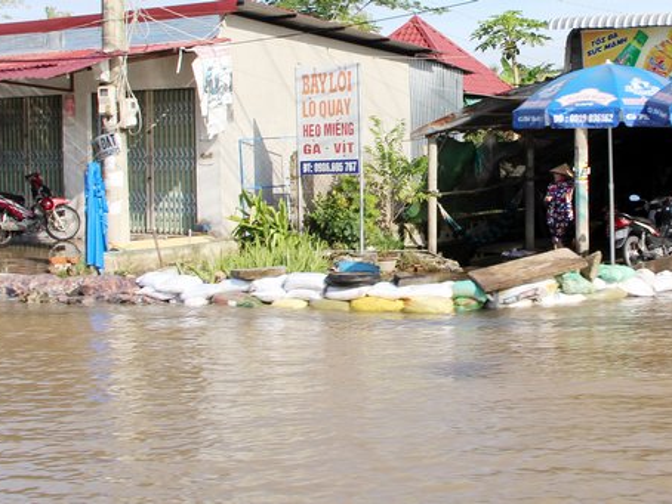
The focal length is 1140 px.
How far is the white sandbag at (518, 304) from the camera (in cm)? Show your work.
Edge pixels: (497, 306), (534, 303)
Real span ≈ 37.8 cm
Span in the image = sqrt((534 - 497)^2 + (306 - 303)^2) = 37 px
Distance = focal length * real span / span in the image = 1140 * 37.8 / 37 = 1164.6 cm
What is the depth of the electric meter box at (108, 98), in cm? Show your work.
Edge pixels: (106, 85), (108, 115)
Real span ≈ 38.6 cm
Span in the image = sqrt((108 - 106)^2 + (115 - 85)^2) = 30 px
Distance = focal length * real span / span in the image = 1140 * 38.6 / 30 = 1466.8 cm
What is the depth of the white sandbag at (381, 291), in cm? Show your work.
Edge pixels: (366, 292), (400, 295)
Real span ≈ 36.1 cm
Span in the image = sqrt((400 - 366)^2 + (295 - 292)^2) = 34 px
Distance = focal length * real span / span in the image = 1140 * 36.1 / 34 = 1210.4 cm
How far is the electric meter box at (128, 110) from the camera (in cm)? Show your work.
Edge pixels: (130, 95), (128, 128)
Real span ≈ 41.9 cm
Span in the image = sqrt((130 - 128)^2 + (128 - 95)^2) = 33 px
Distance = focal length * real span / span in the image = 1140 * 41.9 / 33 = 1447.5 cm
